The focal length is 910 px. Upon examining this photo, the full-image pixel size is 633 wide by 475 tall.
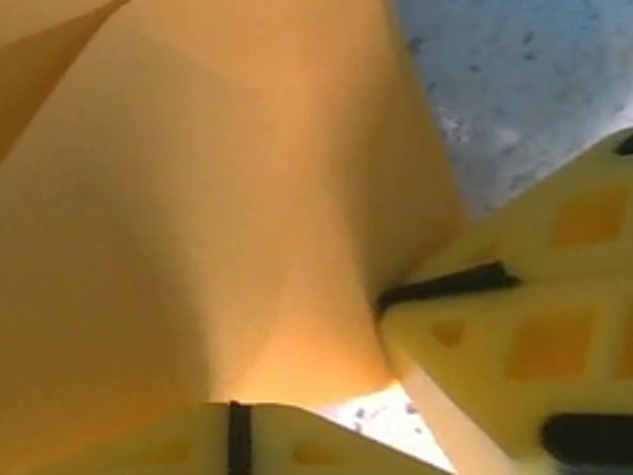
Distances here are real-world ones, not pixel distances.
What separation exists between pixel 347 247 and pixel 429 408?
0.022 m

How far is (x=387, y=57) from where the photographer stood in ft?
0.365

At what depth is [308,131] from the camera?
106 millimetres

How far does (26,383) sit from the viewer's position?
91mm

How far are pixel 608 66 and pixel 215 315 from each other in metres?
0.081

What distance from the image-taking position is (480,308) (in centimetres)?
11.4

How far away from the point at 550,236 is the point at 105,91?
60 millimetres

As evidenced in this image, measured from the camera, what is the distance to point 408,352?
0.383 feet

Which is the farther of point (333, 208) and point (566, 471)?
point (333, 208)

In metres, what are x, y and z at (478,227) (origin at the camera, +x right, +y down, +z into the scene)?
(0.022, -0.002, 0.126)

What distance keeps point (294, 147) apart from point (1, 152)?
1.42 inches

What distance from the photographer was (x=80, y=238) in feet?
0.294

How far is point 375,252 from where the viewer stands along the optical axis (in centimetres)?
12.2

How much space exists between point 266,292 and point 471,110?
40 mm

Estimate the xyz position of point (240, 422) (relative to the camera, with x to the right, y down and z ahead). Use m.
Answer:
(-0.007, 0.017, 0.086)

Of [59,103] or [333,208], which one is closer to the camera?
[59,103]

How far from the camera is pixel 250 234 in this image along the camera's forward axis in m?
0.106

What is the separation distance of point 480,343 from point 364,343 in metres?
0.021

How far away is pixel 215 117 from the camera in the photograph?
96mm

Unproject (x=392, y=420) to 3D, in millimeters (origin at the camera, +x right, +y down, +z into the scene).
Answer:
(11, 26, 139)
